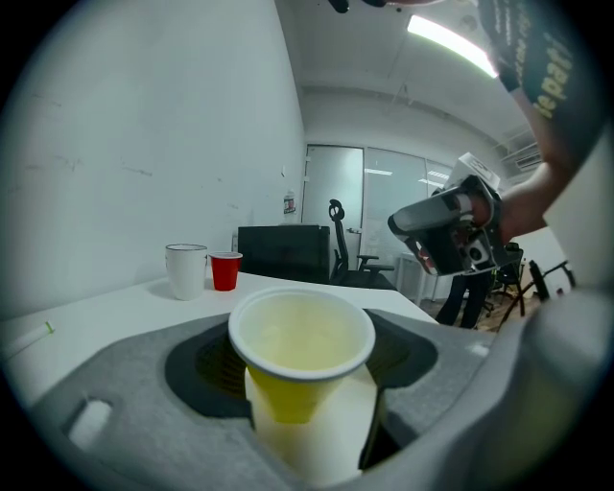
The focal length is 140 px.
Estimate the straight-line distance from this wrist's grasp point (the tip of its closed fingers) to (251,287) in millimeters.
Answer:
268

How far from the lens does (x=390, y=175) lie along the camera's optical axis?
1952mm

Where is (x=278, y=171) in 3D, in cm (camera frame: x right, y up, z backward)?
(-22.3, 58.3, -107.0)

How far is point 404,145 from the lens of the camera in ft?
6.143

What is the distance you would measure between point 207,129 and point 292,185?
124.5 cm

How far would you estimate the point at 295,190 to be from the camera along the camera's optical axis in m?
1.691

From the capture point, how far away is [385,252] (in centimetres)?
204.1

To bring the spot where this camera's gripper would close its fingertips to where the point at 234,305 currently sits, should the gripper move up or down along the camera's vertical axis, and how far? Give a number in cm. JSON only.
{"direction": "down", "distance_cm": 5.8}

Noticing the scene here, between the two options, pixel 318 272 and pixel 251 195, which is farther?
pixel 251 195

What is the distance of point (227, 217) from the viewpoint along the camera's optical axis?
21.25 inches

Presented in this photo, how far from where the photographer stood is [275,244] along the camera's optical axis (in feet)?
1.860

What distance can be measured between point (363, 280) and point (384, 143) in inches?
87.56

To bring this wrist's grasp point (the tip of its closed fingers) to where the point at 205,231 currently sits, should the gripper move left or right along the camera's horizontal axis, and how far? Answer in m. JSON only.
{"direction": "left", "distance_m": 0.347}

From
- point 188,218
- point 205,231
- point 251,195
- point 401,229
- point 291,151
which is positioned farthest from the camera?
point 291,151

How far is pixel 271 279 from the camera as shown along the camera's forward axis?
1.336 ft

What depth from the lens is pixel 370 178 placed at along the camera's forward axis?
198.4cm

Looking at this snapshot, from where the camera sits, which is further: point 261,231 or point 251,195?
point 251,195

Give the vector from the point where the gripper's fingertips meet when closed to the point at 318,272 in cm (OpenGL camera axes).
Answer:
(3.6, -5.8, -44.3)

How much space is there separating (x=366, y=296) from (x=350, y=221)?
1.864 metres

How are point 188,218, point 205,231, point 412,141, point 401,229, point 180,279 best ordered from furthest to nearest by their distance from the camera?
point 412,141
point 205,231
point 188,218
point 180,279
point 401,229

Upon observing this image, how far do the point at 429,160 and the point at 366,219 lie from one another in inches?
65.76

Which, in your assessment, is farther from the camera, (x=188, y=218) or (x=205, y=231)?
(x=205, y=231)

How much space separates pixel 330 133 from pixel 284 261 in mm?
2334

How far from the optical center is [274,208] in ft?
3.547

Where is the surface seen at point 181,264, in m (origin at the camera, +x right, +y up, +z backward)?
(-0.207, -0.033, -0.195)

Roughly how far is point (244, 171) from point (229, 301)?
596 mm

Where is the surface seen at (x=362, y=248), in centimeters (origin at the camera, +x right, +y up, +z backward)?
(82.4, -7.0, -206.7)
